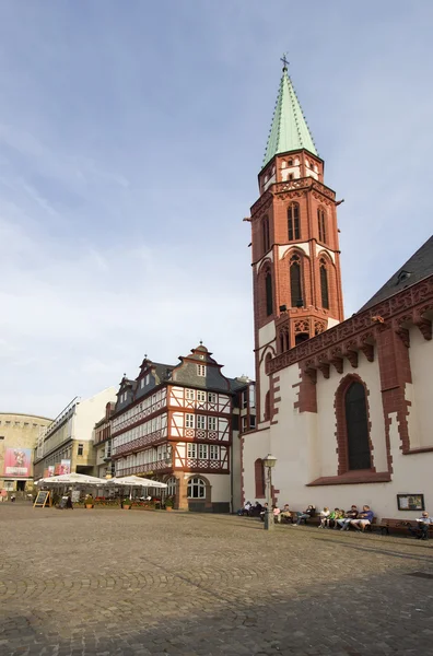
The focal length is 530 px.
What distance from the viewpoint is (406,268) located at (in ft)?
84.4

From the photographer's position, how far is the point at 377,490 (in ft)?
67.5

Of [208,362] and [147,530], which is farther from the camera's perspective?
[208,362]

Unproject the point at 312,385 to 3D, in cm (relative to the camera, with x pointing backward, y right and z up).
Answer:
(-2688, 484, -291)

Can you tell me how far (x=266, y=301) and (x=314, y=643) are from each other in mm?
31087

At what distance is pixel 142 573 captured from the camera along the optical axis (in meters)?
9.27

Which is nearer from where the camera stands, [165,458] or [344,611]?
[344,611]

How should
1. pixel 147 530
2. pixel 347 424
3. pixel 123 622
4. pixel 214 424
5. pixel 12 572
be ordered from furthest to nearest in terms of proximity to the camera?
pixel 214 424
pixel 347 424
pixel 147 530
pixel 12 572
pixel 123 622

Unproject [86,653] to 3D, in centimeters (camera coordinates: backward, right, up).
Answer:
(-502, -123, -308)

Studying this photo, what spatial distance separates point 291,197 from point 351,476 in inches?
812

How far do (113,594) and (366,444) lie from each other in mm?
17522

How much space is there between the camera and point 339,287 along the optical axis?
3566 centimetres

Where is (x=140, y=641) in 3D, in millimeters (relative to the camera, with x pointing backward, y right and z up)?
(-5414, -775, -3194)

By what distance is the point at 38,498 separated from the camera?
41.2 metres

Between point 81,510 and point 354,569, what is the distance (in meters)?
29.6

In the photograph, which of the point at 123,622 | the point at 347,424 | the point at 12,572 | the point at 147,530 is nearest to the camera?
the point at 123,622

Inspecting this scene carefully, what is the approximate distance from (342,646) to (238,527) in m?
16.6

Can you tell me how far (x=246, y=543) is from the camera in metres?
14.6

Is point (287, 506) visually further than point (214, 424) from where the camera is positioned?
No

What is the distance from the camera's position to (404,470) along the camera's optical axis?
63.3ft

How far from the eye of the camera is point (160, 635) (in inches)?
221

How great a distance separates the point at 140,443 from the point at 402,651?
1795 inches

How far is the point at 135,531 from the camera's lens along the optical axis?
1803cm
